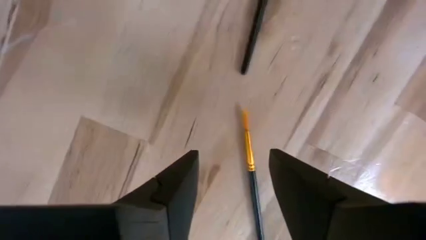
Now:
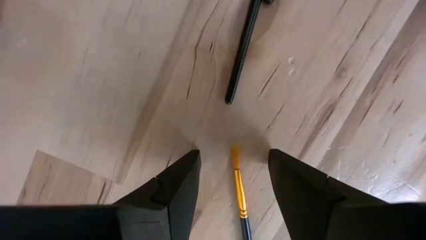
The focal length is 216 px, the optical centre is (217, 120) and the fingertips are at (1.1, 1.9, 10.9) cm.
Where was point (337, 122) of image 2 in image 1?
[328, 90]
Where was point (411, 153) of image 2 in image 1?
[385, 116]
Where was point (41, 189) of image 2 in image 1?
[84, 150]
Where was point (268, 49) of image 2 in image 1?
[275, 29]
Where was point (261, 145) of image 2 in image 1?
[268, 109]
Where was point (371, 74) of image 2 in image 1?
[356, 50]
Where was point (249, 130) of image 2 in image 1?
[260, 97]
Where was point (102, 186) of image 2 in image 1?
[136, 147]
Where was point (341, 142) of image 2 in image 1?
[331, 107]
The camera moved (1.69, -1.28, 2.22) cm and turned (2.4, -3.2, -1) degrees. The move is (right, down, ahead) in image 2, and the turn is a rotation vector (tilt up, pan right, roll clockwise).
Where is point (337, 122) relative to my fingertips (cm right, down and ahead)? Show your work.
In image 1: (328, 90)
Lens distortion: small
Without the rotation = (328, 90) rotated by (-2.4, 3.2, 1) degrees = (344, 100)
Parallax in y = 100 − 122 = -22 px
Pixels from centre = 100 − 120 = -20 px
Depth = (focal length × move down − pixels from centre × move ahead) / parallax = (216 × (-1.28) − (-20) × 2.22) / (-22) = (-276.48 − (-44.4)) / (-22) = -232.08 / (-22) = 10.5 cm
Right of the camera = (x − centre x) × depth / focal length = (337 − 217) × 10.5 / 216 = 5.8 cm
Down from the camera = (y − centre y) × depth / focal length = (122 − 120) × 10.5 / 216 = 0.1 cm
Offset = (right, down, depth) − fingertips = (5.8, 0.1, 10.5) − (1.1, 1.9, 10.9) = (4.7, -1.8, -0.4) cm
Would closing now pinch that exact spot? maybe
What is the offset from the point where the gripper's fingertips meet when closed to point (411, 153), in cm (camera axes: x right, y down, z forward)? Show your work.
In image 1: (385, 116)
Lens distortion: small
Without the rotation = (385, 116) rotated by (-2.4, 3.2, 1) degrees = (405, 128)
Parallax in y = 128 − 153 = -25 px
Pixels from centre = 128 − 120 = 8 px
Depth = (focal length × move down − pixels from centre × move ahead) / parallax = (216 × (-1.28) − 8 × 2.22) / (-25) = (-276.48 − 17.76) / (-25) = -294.24 / (-25) = 11.8 cm
Right of the camera ≈ 10.8 cm
Down from the camera ≈ 1.8 cm
Offset = (right, down, depth) − fingertips = (10.8, 1.8, 11.8) − (1.1, 1.9, 10.9) = (9.7, -0.1, 0.9) cm
Would closing now pinch that exact spot? no
